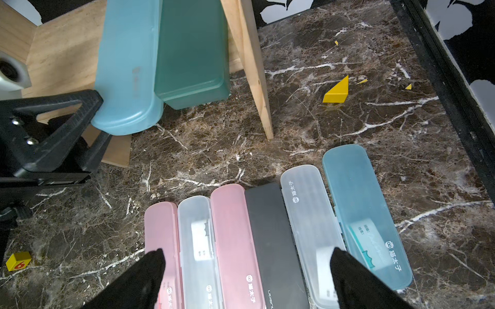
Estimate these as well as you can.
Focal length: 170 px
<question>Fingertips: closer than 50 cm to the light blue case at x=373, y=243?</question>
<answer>Yes</answer>
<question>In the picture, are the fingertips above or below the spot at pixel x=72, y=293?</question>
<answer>In the picture, the fingertips are above the spot at pixel x=72, y=293.</answer>
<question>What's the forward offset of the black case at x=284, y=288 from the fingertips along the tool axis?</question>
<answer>Approximately 10.9 cm.</answer>
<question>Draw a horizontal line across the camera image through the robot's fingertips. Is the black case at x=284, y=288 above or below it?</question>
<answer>The black case at x=284, y=288 appears below the robot's fingertips in the camera image.</answer>
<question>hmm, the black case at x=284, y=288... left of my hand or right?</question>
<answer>Easy: right.</answer>
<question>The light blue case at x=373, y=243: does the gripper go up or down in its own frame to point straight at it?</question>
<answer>It's down in the gripper's frame.</answer>
